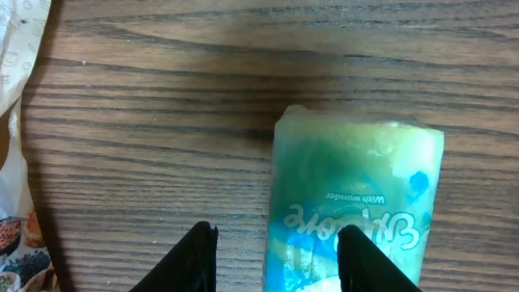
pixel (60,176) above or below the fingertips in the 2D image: above
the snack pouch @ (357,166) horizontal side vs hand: right
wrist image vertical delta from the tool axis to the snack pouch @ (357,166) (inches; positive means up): 1
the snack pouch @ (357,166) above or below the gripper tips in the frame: above
